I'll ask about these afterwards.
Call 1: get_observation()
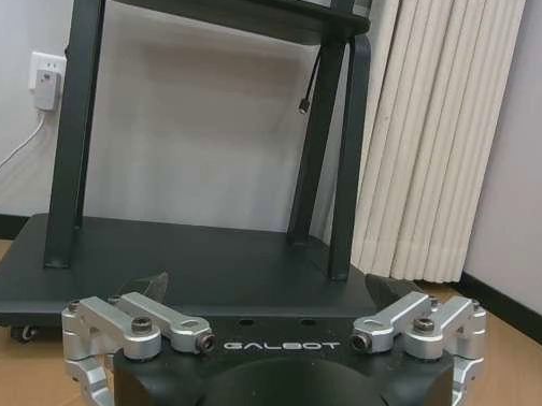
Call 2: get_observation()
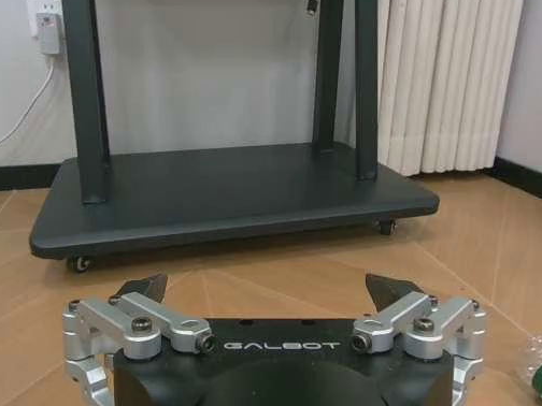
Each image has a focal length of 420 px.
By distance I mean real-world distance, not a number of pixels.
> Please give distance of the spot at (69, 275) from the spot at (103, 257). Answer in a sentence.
The estimated distance from the spot at (103, 257) to the spot at (69, 275) is 0.068 m.
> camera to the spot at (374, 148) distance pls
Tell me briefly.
The depth of the spot at (374, 148) is 0.861 m.
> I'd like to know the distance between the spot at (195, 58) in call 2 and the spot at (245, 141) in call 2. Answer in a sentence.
distance from the spot at (195, 58) in call 2 to the spot at (245, 141) in call 2 is roughly 0.245 m
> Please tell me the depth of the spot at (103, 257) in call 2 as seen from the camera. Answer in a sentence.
The camera is separated from the spot at (103, 257) in call 2 by 0.717 m.
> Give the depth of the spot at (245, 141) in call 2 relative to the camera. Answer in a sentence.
The range from the camera to the spot at (245, 141) in call 2 is 1.098 m.
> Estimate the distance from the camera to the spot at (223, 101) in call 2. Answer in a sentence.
From where the picture was taken, the spot at (223, 101) in call 2 is about 1.043 m away.
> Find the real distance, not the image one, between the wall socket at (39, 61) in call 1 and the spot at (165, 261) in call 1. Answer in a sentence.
The segment joining the wall socket at (39, 61) in call 1 and the spot at (165, 261) in call 1 has a length of 0.523 m.
